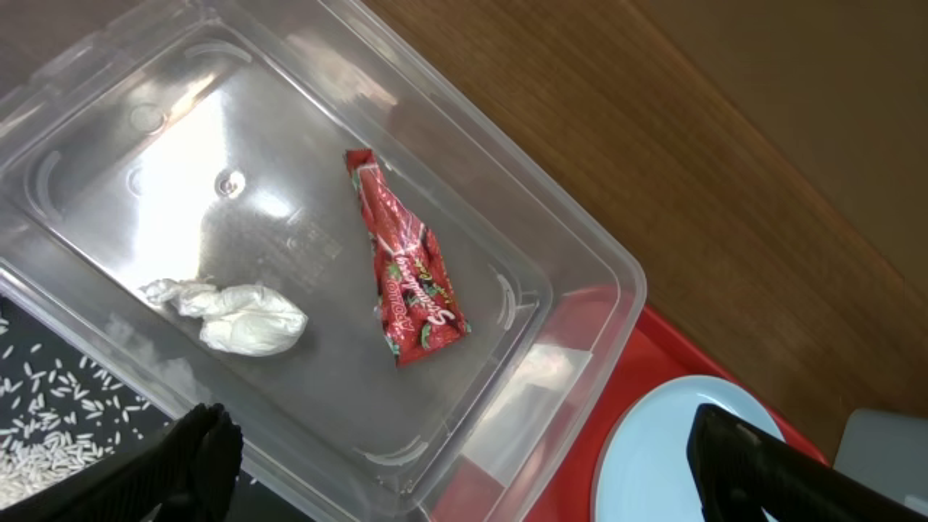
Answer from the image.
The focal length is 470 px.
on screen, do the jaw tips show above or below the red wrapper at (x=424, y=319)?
In the image, the jaw tips are below the red wrapper at (x=424, y=319).
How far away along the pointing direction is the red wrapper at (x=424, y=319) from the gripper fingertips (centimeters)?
18.0 cm ahead.
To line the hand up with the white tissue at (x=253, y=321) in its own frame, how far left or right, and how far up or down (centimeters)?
Move the gripper 11.1 cm to the left and 6.4 cm down.
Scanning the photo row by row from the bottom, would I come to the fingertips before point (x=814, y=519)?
No.
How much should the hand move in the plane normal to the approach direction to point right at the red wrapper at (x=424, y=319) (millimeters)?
The alignment correction needed for the red wrapper at (x=424, y=319) in the gripper's frame is 26 mm to the left and 90 mm down.
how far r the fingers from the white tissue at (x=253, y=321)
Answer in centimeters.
Close to 18.8 cm.
